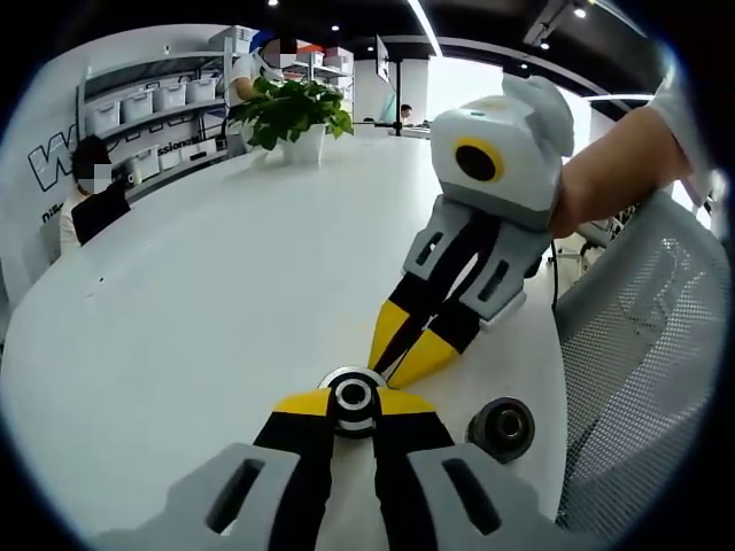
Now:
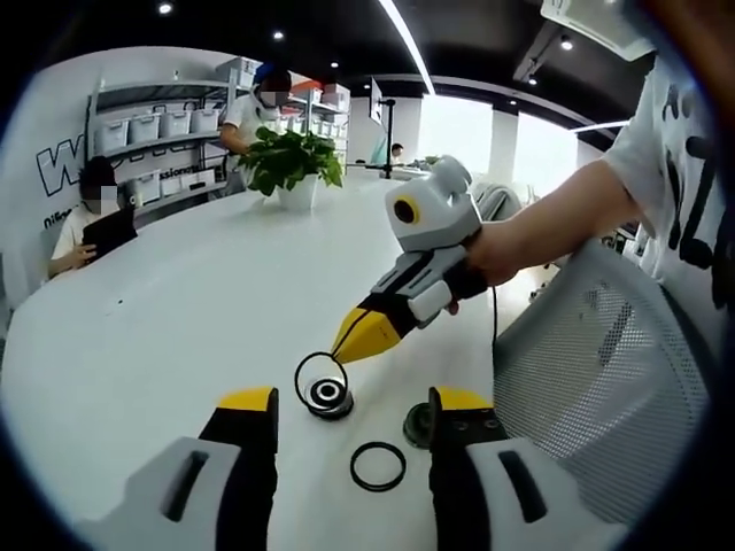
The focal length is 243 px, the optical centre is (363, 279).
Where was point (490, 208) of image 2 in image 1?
hidden
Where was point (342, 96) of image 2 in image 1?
[345, 59]
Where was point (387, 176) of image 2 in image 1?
[397, 133]
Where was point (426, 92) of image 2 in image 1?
[433, 53]
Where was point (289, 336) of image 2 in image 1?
[296, 306]
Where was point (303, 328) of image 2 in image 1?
[314, 294]
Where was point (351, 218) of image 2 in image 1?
[365, 169]
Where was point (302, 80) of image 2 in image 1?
[302, 45]
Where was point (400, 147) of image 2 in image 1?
[408, 108]
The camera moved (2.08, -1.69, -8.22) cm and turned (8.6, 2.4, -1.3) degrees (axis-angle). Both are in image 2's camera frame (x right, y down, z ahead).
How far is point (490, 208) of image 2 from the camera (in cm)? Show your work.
In image 1: hidden, so can't triangulate
Depth by eye ≈ 75.1 cm
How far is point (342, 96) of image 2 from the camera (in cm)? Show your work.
In image 1: (345, 59)
Lens distortion: too large to triangulate
Depth by eye ≈ 363.4 cm
